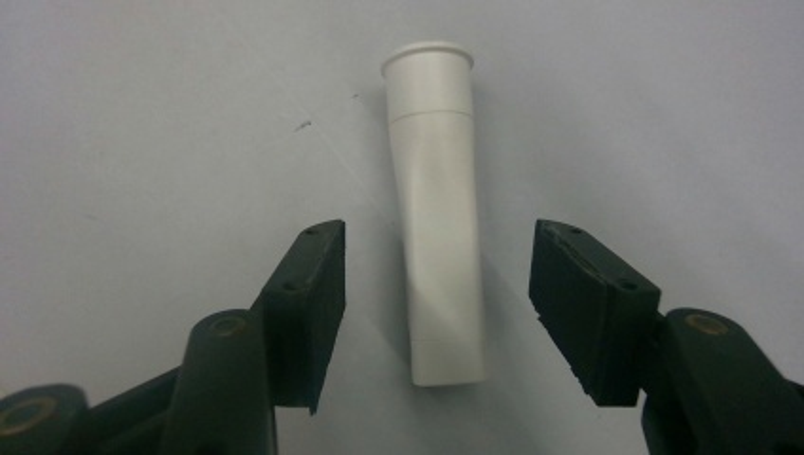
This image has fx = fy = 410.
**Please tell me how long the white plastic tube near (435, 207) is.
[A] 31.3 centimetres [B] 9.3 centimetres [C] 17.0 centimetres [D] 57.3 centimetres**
B

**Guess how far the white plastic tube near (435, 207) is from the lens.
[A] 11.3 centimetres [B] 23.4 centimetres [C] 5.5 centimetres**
A

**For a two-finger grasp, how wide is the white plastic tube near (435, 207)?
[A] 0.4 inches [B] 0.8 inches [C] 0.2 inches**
B

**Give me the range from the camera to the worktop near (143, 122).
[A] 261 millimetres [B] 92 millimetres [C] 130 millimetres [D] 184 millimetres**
C

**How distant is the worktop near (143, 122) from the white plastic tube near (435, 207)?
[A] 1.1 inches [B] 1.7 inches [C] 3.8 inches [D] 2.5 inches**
C

